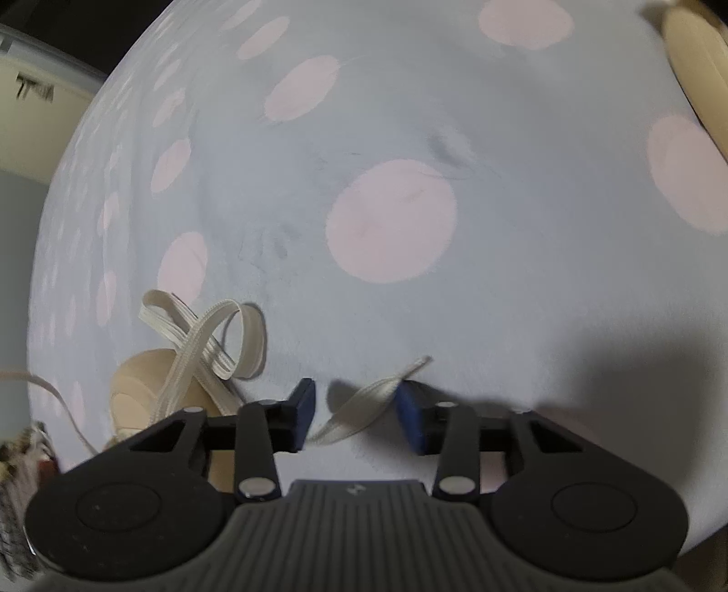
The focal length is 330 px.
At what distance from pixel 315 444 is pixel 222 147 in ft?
0.815

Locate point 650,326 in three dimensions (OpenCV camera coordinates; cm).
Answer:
(12.6, 0.7, 10.6)

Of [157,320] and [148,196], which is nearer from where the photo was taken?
[157,320]

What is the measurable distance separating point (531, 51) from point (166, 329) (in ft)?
0.998

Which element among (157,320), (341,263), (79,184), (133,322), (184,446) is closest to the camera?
(184,446)

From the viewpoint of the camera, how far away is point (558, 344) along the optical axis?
126 millimetres

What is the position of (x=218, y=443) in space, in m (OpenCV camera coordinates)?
(-0.040, 0.038, 0.087)

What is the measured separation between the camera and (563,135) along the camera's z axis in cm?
13.2

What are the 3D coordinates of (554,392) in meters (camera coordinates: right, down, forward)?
(0.083, 0.035, 0.124)

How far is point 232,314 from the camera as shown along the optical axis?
8.17 inches

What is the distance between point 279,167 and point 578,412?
0.227 m

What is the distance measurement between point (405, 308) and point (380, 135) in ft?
0.341

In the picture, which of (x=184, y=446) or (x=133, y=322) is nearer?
(x=184, y=446)

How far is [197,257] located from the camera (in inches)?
9.70

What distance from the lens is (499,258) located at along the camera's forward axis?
0.143m

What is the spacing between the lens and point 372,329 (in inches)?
6.62

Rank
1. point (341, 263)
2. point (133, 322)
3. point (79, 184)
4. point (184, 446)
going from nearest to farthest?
point (184, 446), point (341, 263), point (133, 322), point (79, 184)

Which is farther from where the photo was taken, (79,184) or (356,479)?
(79,184)

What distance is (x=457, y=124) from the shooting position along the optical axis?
6.31 inches

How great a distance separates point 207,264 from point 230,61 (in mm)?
263

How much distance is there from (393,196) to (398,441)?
122mm

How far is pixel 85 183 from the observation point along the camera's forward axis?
532 mm

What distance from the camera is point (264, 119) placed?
23.7 centimetres
